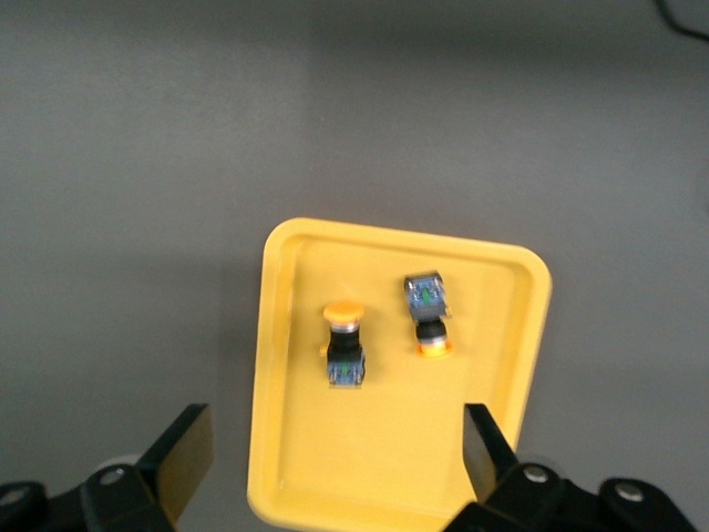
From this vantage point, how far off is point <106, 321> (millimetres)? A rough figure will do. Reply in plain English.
I'd say 471 mm.
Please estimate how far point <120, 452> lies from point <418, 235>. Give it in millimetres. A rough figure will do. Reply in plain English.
I get 433 mm.
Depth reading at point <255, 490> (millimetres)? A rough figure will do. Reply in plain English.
About 464 mm from the camera.
